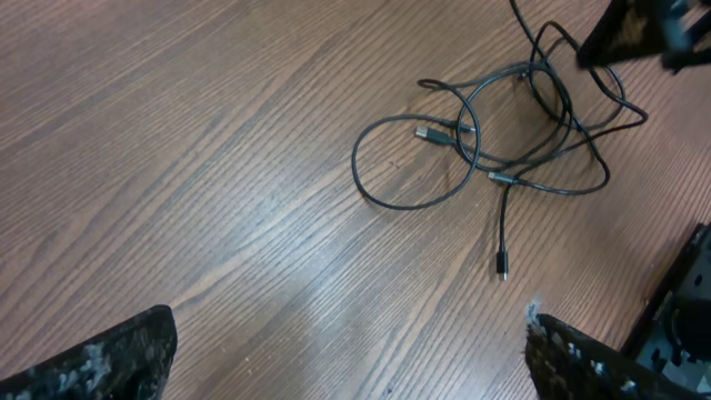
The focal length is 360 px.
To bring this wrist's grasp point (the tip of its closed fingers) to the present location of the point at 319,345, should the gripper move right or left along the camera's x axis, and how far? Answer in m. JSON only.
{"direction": "left", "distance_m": 0.034}

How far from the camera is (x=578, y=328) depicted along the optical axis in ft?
1.30

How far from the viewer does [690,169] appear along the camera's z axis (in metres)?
0.49

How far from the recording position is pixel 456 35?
1.529ft

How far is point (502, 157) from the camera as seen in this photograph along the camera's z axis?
43.3 centimetres

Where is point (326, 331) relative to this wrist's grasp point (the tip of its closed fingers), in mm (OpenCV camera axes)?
(-28, 92, 251)

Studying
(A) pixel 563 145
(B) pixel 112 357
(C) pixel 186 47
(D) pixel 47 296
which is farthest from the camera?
(A) pixel 563 145

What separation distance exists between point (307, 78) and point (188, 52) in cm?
13.0

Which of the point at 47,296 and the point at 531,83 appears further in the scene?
the point at 531,83

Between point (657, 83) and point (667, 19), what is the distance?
37.9cm

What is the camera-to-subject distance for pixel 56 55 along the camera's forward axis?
36.2 cm

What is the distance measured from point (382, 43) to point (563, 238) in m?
0.32

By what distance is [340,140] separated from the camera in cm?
39.8

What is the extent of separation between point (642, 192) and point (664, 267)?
0.312 feet

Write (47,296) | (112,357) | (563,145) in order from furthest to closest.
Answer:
(563,145)
(47,296)
(112,357)

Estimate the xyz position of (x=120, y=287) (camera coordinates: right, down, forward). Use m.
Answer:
(-0.212, 0.078, 0.321)

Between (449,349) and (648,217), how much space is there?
1.042 feet

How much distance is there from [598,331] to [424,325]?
0.21m

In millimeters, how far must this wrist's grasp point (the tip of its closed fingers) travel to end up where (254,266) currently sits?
272

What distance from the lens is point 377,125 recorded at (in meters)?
0.41

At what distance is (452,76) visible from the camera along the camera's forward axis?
0.45 m

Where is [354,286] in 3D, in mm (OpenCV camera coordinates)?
(-2, 85, 362)

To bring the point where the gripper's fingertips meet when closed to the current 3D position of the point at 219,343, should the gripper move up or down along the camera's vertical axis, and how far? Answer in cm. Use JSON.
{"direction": "down", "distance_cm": 9.6}

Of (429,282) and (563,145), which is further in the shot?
(563,145)

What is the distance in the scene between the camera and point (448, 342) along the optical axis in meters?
0.37

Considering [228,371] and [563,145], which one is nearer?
[228,371]

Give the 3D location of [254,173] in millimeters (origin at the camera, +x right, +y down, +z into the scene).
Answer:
(-104, -27, 370)
